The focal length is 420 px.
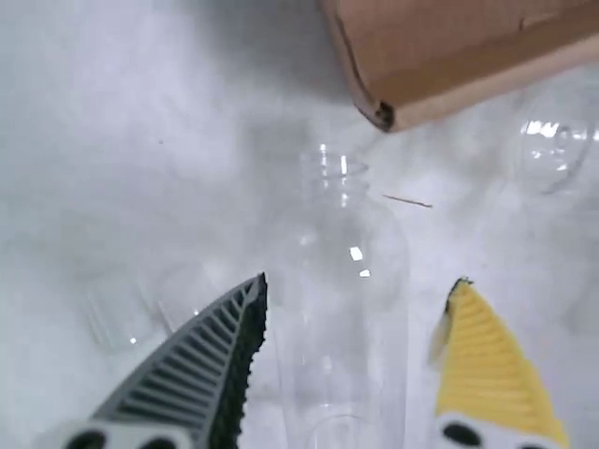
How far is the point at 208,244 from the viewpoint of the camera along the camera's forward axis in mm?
148

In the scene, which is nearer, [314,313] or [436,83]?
[436,83]

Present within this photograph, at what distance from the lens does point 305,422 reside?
0.540 feet

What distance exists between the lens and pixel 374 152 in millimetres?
138

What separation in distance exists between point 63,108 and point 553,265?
0.567 feet

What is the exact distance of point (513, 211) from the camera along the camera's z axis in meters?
0.144

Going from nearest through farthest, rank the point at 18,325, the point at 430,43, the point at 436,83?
1. the point at 436,83
2. the point at 430,43
3. the point at 18,325

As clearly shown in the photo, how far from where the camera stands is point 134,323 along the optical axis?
156 mm

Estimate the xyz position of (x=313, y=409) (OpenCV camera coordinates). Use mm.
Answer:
(5, 70, 162)

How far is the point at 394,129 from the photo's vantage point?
80 mm

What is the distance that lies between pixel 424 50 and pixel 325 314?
0.091 m

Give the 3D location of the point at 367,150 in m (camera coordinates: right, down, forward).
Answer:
(0.022, -0.025, 0.138)

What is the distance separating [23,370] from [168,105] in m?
0.119

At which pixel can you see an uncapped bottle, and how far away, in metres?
(341, 309), 0.149 metres

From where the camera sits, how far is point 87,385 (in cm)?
16.5

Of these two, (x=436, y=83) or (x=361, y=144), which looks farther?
(x=361, y=144)

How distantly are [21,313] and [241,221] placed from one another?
3.54 inches

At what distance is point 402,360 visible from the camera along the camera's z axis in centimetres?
15.7
